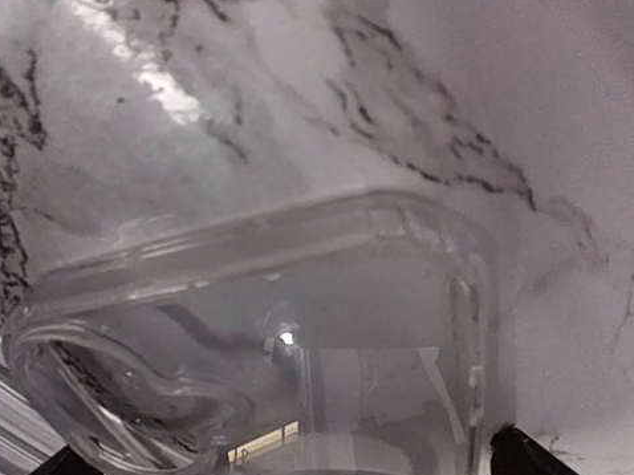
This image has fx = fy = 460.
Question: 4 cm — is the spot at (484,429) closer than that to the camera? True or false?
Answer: False

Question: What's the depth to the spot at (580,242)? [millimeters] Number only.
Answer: 65

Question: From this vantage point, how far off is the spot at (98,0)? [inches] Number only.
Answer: 1.7

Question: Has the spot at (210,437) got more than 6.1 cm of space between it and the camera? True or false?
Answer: True

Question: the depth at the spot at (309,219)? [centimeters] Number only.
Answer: 6.0

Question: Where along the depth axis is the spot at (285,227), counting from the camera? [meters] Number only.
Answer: 0.061

